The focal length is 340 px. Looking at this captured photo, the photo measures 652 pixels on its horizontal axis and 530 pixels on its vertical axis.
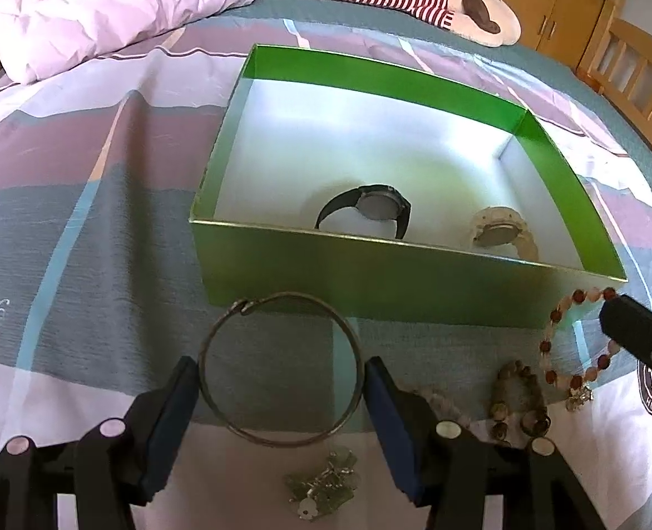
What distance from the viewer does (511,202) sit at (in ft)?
0.980

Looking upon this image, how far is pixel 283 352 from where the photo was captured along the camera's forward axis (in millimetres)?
177

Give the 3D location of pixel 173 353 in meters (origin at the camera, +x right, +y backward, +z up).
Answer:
(-0.079, -0.163, -0.046)

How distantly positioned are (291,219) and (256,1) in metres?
0.692

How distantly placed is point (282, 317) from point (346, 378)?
4.9 cm

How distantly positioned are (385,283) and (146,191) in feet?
0.587

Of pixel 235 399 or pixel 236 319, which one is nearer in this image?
pixel 235 399

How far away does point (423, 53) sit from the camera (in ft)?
1.679

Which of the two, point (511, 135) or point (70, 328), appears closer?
point (70, 328)

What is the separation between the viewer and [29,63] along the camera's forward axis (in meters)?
0.266

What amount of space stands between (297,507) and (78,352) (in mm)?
143

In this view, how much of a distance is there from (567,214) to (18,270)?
0.425m

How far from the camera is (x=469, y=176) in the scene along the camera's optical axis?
1.001ft

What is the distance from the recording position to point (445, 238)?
24.9 centimetres

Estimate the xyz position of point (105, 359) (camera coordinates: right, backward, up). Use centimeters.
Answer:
(-11.7, -15.1, -5.1)

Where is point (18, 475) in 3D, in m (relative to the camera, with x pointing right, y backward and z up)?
(-0.066, -0.041, -0.047)

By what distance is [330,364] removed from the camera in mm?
178

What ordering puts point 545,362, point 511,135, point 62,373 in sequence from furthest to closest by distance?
point 511,135, point 545,362, point 62,373

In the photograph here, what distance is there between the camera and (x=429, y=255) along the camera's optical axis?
144 mm

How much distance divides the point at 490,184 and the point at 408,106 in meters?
0.110

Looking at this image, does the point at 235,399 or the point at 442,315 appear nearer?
the point at 235,399

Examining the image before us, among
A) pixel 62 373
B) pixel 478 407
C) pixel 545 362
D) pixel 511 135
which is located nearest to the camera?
pixel 62 373

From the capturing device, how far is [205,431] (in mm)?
145
